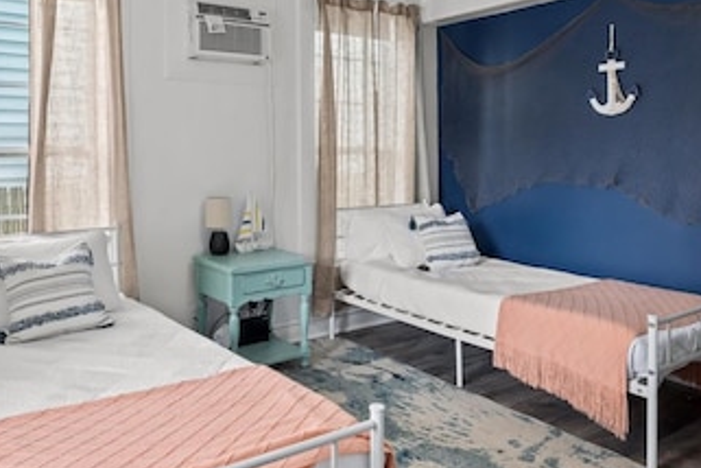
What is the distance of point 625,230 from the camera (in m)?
4.07

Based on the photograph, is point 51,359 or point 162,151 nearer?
point 51,359

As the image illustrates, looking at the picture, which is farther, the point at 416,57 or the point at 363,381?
the point at 416,57

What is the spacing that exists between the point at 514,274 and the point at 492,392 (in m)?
0.85

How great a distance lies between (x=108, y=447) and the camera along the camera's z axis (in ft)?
5.41

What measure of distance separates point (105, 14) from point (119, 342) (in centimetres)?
185

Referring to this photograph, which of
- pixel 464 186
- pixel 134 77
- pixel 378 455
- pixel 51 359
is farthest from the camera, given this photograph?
pixel 464 186

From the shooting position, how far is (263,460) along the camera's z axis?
152 centimetres

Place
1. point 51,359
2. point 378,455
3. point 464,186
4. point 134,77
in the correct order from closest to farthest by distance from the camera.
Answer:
1. point 378,455
2. point 51,359
3. point 134,77
4. point 464,186

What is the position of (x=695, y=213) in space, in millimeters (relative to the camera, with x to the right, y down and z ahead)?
(1890, -133, 3773)

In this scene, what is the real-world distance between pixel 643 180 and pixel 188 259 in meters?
2.77

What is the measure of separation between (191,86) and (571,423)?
108 inches

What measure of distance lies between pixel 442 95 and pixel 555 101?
3.25 feet

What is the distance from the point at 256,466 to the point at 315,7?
342 centimetres

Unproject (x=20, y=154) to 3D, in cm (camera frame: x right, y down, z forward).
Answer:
(-175, -42, 308)

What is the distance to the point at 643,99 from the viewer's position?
12.9 ft

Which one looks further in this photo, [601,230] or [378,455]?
[601,230]

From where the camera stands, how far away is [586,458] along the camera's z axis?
9.80ft

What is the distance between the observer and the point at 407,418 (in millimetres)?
3263

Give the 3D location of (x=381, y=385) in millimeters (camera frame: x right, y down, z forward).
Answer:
(148, 845, 3654)

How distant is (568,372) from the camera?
10.2 feet

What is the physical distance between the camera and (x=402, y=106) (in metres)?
4.78

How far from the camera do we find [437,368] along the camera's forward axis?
13.2ft
